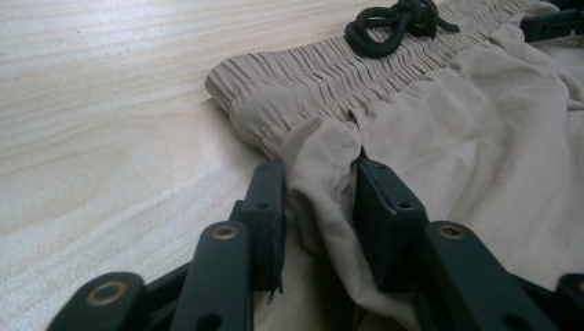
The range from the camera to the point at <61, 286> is 8.2 cm.
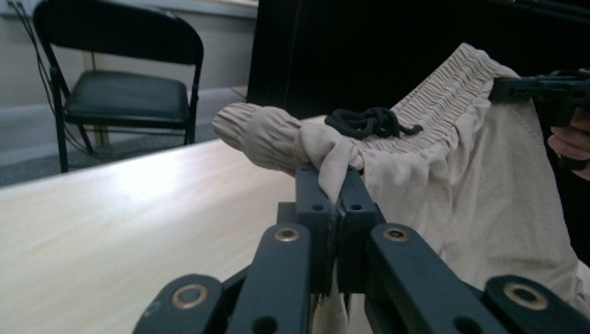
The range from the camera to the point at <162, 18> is 88.6 cm.
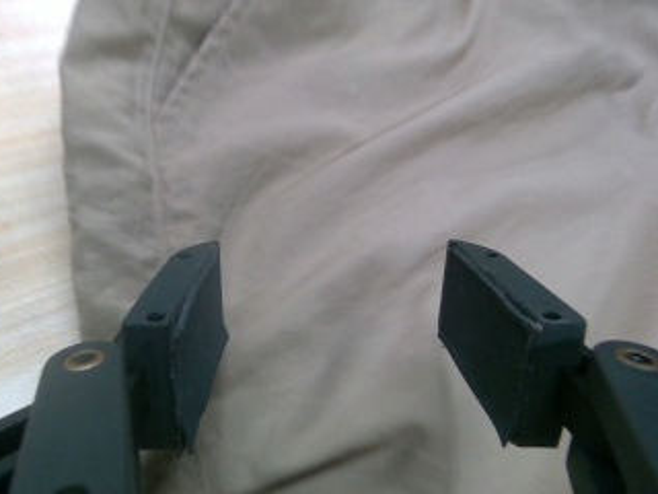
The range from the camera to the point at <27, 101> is 14.3 cm.
